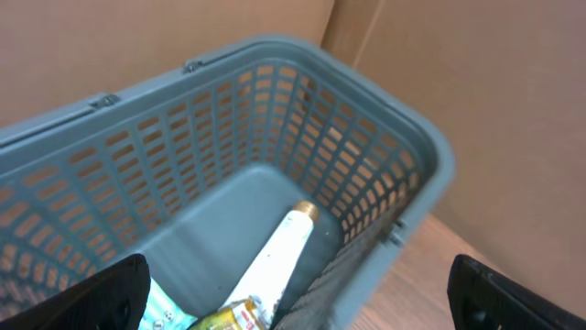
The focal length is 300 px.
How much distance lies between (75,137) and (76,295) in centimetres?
26.9

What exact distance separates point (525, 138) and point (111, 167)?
589 millimetres

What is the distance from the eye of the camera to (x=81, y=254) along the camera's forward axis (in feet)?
1.180

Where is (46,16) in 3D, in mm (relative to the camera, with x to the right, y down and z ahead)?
(-233, -140, 277)

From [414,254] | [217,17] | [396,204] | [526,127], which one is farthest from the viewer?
[414,254]

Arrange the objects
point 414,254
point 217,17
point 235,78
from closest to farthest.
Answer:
point 235,78, point 217,17, point 414,254

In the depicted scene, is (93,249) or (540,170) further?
(540,170)

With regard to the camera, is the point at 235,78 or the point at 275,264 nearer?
the point at 235,78

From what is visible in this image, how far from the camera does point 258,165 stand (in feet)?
1.871

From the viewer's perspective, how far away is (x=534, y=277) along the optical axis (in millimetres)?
554

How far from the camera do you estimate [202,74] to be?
13.84 inches

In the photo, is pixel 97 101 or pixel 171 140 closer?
pixel 97 101

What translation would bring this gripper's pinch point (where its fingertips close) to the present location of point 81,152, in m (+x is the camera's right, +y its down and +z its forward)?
(-0.209, -0.047, 0.195)

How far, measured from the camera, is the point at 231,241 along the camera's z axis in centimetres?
48.5

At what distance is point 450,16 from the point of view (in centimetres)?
46.8

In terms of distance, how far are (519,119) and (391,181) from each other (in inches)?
9.79

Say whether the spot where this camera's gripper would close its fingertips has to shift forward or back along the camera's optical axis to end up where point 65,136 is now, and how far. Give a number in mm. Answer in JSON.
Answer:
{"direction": "forward", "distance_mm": 175}

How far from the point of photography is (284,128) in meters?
0.505

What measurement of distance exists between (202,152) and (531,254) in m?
0.606

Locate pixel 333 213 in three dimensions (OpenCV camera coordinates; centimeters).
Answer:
(7.1, 8.4, 53.1)

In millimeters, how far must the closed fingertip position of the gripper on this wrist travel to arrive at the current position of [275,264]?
363

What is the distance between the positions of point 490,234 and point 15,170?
0.717 meters

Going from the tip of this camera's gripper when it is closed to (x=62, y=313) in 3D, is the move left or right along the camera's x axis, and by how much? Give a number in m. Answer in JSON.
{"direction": "left", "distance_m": 0.048}

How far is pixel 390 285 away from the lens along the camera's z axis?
1.715 ft

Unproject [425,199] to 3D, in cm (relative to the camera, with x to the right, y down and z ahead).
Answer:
(13.0, 3.3, 29.3)

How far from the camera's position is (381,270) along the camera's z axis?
0.243 m

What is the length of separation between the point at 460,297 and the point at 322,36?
0.671 m
